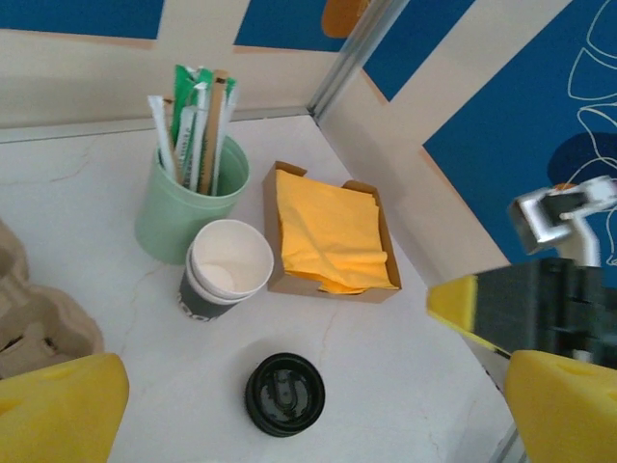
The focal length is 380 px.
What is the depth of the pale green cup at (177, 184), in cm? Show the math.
Physical span ≈ 8.7 cm
Opposite edges: (153, 162), (215, 219)
Span in the image = sqrt((215 - 153)^2 + (219 - 162)^2) = 84 px
Depth = focal length * physical span / span in the image = 380 * 8.7 / 84 = 39.4 cm
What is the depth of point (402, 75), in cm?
72.4
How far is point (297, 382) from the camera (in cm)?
46.4
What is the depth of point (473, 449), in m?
0.578
